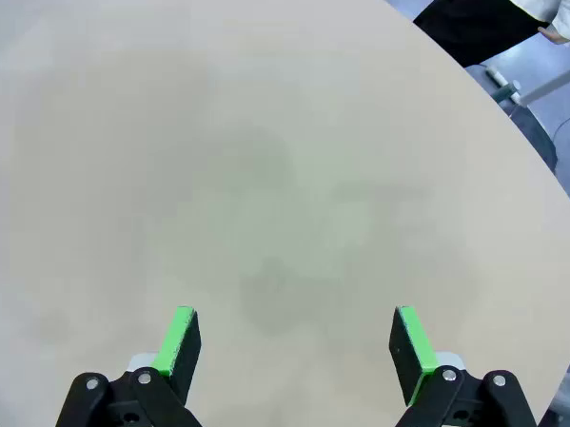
For this image, determine the depth of the spot at pixel (23, 326).
A: 13.3 cm
B: 21.8 cm
B: 21.8 cm
Looking at this photo, would you say the spot at pixel (126, 347) is nearer to the camera than the spot at pixel (444, 192)?
A: No
B: Yes
B: Yes
depth of the spot at pixel (108, 338)
A: 23.1 cm
B: 39.2 cm
A: 23.1 cm
Judge whether the spot at pixel (544, 296) lies more than 20 cm away from the camera.
A: Yes
B: No
A: Yes
How far are the spot at pixel (444, 192) and the spot at pixel (126, 347) from each other?
A: 8.6 cm
B: 30.6 cm
C: 16.3 cm
B: 30.6 cm
From where this photo was taken, how far away is the spot at pixel (401, 63)?
A: 15.8 cm
B: 62.6 cm
C: 124.5 cm
D: 31.5 cm
D: 31.5 cm
